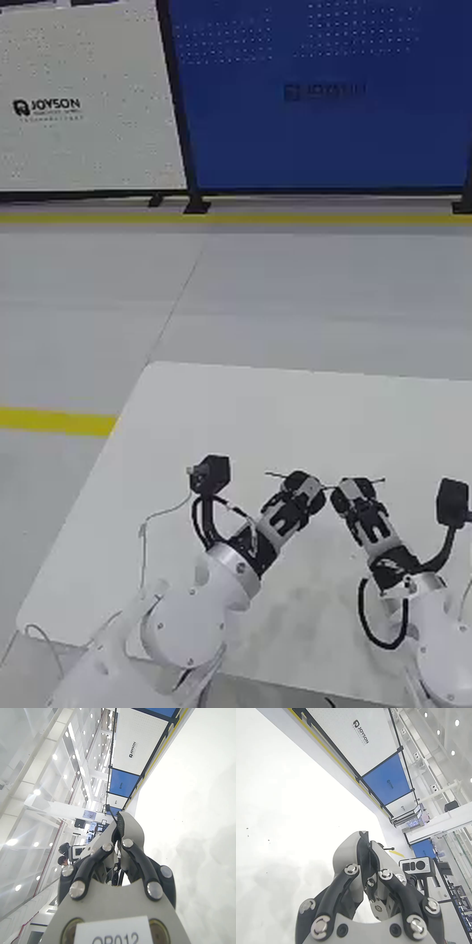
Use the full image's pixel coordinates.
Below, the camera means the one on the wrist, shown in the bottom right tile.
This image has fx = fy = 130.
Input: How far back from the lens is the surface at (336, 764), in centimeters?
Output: 221.6cm
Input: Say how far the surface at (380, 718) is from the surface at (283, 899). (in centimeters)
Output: 250.8cm
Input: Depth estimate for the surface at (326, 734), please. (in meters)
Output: 2.126m
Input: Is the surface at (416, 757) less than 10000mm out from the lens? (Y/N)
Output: Y
